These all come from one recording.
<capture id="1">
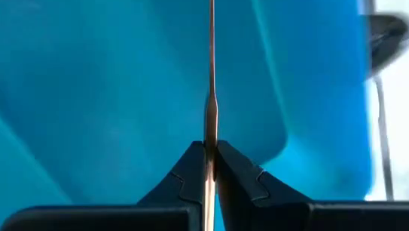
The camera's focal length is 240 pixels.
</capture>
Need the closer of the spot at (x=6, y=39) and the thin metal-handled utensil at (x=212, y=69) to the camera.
The spot at (x=6, y=39).
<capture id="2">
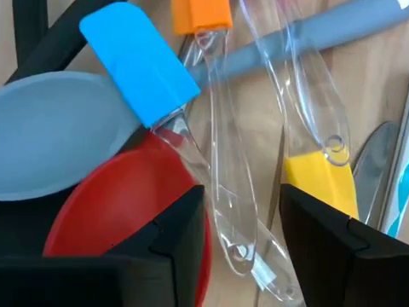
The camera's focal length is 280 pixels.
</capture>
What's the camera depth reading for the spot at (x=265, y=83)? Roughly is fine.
16 centimeters.
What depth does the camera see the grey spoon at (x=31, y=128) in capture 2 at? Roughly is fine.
14 centimeters.
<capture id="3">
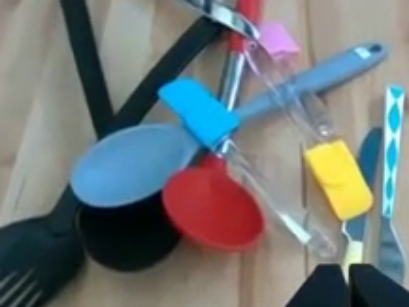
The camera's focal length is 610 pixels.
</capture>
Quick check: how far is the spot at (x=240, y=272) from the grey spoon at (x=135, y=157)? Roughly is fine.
11 centimeters.
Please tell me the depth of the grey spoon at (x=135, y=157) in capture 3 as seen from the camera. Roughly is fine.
44 centimeters.
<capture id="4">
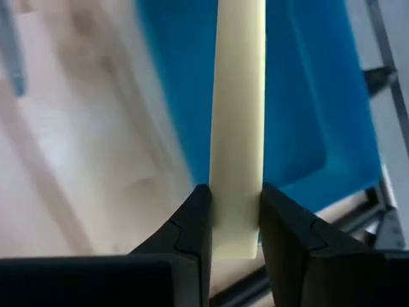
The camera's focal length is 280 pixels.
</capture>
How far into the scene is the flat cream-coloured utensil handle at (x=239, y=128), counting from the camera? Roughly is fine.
9 centimeters.
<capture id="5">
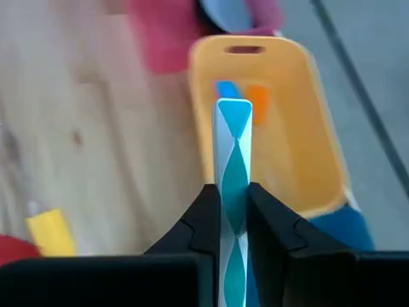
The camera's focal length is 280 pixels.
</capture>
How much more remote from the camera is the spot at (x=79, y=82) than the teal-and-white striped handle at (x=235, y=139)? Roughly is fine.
23 centimeters.
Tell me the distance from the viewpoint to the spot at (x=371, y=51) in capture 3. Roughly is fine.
50 centimeters.
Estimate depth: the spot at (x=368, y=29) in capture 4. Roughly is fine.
139 centimeters.
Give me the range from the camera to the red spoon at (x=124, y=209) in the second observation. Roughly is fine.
13 centimeters.
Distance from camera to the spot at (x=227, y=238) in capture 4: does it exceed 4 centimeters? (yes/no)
Yes.
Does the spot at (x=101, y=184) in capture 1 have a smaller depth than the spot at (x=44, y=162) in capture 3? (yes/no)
Yes.
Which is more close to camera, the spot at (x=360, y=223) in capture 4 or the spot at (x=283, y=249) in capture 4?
The spot at (x=283, y=249) in capture 4.
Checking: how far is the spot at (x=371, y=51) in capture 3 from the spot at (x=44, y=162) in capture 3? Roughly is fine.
28 centimeters.
